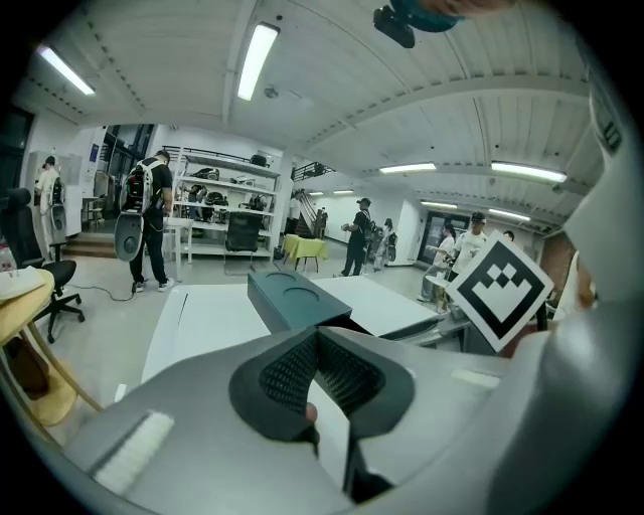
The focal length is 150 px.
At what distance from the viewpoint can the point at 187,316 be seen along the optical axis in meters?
0.256

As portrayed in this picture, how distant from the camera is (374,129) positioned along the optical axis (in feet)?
7.192

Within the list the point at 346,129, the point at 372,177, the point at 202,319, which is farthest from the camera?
the point at 372,177

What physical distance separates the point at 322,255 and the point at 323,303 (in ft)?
8.769

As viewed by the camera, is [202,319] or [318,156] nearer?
[202,319]

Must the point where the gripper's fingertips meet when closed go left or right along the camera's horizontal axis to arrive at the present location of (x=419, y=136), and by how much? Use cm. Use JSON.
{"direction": "right", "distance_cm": 177.9}

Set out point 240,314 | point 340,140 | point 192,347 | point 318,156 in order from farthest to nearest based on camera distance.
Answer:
point 318,156 → point 340,140 → point 240,314 → point 192,347

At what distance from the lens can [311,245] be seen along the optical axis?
2.819m

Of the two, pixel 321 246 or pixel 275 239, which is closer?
pixel 321 246

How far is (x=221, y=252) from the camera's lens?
2.585m

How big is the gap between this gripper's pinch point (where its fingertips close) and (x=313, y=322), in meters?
0.152

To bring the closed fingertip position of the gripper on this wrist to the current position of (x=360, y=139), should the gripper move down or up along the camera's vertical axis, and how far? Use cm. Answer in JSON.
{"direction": "up", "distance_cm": 245.7}

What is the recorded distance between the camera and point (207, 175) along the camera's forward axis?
2132mm

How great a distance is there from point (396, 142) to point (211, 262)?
4.218 metres

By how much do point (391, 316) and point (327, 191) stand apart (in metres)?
6.373

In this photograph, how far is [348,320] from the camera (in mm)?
308

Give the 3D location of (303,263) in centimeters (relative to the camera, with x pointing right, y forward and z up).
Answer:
(-34.7, 364.7, -19.4)

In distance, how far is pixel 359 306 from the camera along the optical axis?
1.581 ft

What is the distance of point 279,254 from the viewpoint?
11.142 ft

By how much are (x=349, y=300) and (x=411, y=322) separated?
0.714 ft

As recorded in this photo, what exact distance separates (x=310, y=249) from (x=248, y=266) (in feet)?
3.972

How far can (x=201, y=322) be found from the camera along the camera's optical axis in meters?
0.257

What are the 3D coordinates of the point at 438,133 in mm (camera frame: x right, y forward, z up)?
(1975, 1689, 2002)

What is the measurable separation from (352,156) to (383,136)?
127.8 cm

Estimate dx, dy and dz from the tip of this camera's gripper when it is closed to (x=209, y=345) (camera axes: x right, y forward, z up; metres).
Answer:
(-0.201, 0.104, -0.109)

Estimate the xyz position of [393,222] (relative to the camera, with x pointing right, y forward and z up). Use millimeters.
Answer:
(2570, 4756, 1090)

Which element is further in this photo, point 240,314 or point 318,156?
point 318,156
